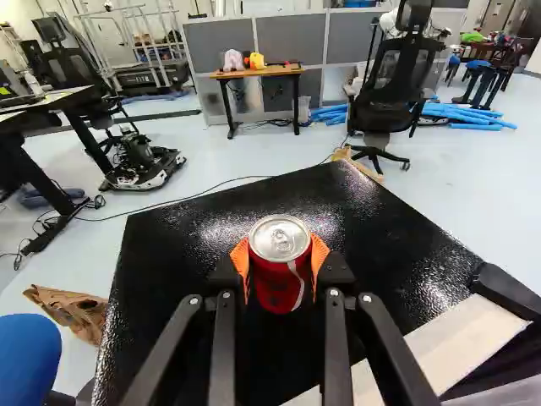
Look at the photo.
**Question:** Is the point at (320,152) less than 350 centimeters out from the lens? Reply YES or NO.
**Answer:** YES.

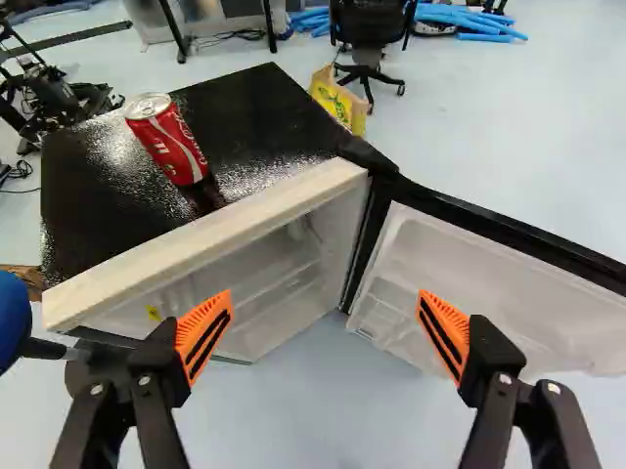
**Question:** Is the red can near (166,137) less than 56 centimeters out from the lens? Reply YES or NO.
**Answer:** YES.

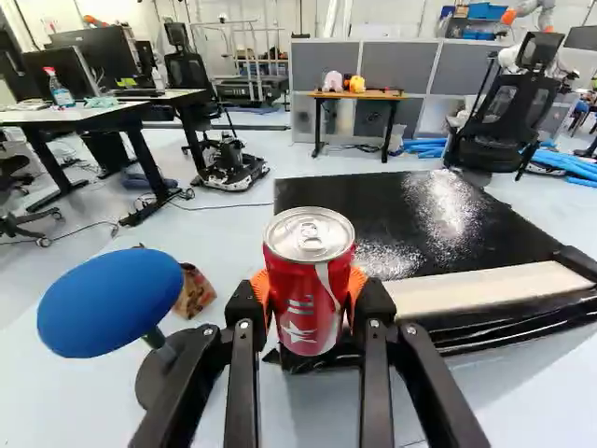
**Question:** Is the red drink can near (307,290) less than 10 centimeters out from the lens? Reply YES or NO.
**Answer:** NO.

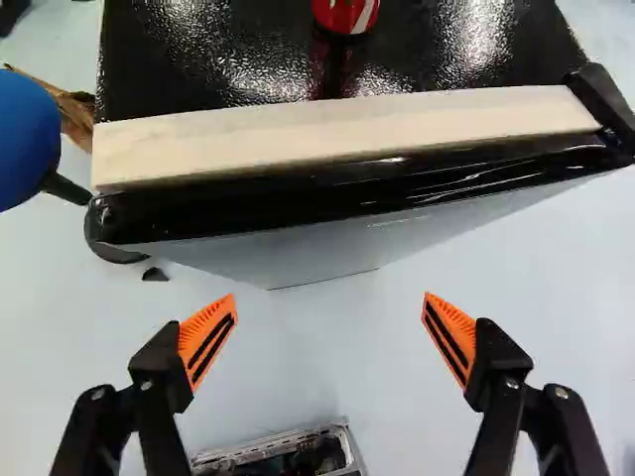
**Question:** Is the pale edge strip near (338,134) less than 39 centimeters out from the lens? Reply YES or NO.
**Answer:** YES.

